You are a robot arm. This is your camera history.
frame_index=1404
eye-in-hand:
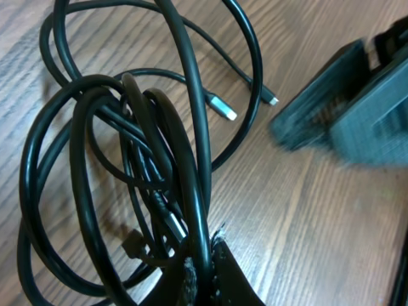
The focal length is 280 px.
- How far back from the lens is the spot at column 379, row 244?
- About 34.1 centimeters
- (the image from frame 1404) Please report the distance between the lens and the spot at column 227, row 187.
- About 25.0 centimeters
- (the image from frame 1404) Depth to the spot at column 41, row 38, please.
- About 19.2 centimeters
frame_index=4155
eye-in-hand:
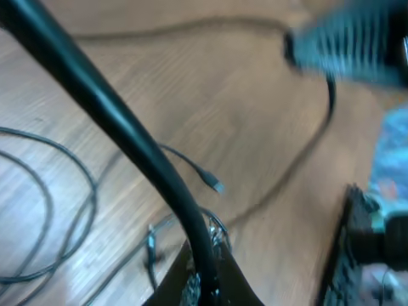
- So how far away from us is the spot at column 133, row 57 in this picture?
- About 43.1 centimeters
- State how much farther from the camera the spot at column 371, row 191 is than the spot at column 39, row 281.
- About 87.5 centimeters
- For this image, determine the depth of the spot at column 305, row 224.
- About 51.5 centimeters
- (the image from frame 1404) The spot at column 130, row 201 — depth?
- About 21.0 centimeters
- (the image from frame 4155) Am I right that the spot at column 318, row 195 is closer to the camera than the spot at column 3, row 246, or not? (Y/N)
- N
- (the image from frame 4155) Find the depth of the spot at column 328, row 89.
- About 71.7 centimeters
